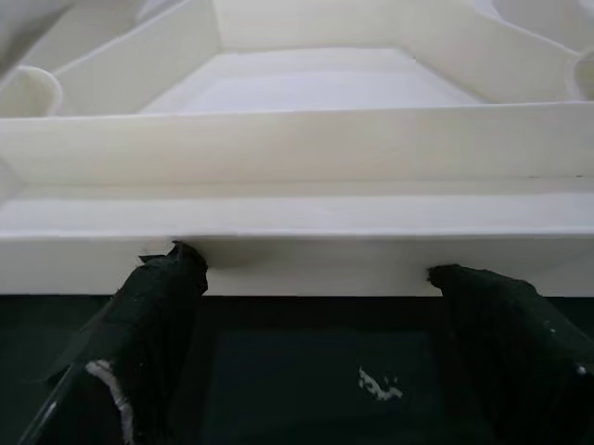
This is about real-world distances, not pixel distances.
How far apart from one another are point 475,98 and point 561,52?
4.4 cm

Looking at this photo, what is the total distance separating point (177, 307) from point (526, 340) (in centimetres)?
6.5

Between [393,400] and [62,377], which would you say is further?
[393,400]

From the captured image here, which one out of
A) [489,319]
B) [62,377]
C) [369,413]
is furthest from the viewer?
[369,413]

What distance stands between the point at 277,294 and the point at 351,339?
28mm

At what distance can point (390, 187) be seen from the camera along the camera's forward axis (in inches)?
4.60

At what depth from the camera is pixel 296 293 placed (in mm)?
105

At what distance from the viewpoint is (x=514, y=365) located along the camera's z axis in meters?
0.068

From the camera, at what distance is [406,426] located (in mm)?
100

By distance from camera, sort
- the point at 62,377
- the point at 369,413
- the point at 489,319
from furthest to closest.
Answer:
the point at 369,413, the point at 489,319, the point at 62,377

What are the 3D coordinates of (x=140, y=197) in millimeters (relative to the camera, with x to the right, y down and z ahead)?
(-50, -9, 118)

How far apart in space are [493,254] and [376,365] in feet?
0.149

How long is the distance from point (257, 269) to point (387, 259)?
33mm

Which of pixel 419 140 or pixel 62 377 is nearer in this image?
pixel 62 377

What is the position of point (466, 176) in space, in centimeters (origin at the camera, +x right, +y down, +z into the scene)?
(5.2, -1.5, 11.8)

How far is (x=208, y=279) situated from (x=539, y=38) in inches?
6.38

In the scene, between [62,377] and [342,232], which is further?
[342,232]

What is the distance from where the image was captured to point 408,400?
0.104 meters

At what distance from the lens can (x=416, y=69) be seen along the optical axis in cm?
22.4

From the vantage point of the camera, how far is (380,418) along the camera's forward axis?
10.1 cm

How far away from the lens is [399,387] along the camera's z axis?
0.349 feet

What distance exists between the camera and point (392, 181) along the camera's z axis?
0.390ft

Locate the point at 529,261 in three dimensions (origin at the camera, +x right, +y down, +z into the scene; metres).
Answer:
(0.058, 0.009, 0.096)
